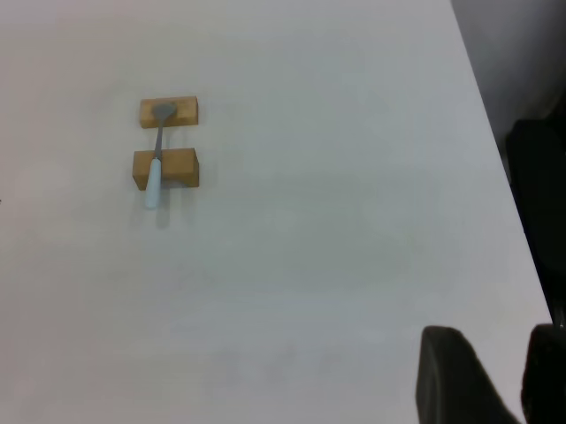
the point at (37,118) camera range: 60.7 cm
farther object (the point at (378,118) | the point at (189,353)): the point at (378,118)
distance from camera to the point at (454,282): 50.3 cm
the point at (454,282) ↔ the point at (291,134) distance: 23.1 cm
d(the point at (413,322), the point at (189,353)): 20.0 cm
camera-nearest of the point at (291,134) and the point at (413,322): the point at (413,322)
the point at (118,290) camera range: 50.4 cm
